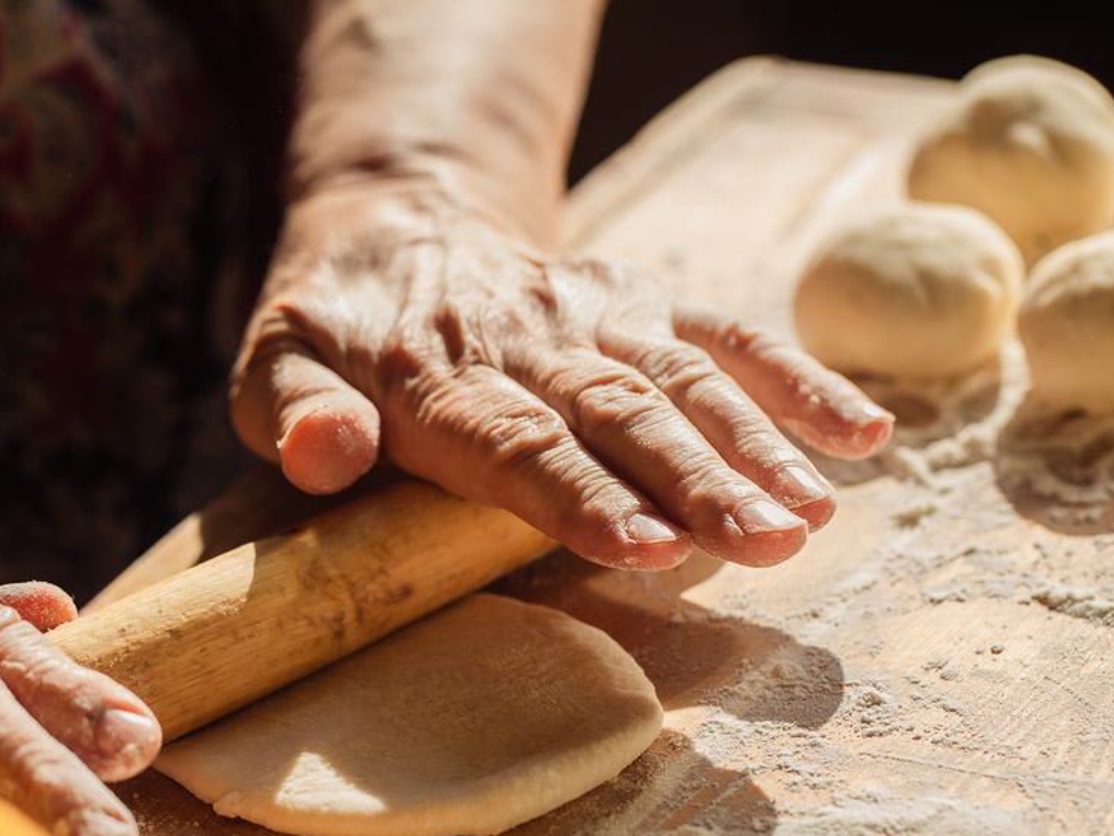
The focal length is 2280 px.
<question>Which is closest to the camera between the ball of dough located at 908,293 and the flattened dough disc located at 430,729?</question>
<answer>The flattened dough disc.</answer>
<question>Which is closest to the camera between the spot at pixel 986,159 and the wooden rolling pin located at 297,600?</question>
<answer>The wooden rolling pin located at 297,600.</answer>
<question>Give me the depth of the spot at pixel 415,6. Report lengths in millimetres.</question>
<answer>754 mm.</answer>
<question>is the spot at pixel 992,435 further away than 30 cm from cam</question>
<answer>Yes.</answer>
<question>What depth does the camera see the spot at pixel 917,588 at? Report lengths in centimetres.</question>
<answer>57.3 cm.</answer>
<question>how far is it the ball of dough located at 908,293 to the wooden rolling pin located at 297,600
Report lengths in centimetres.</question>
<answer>21.8 cm.</answer>
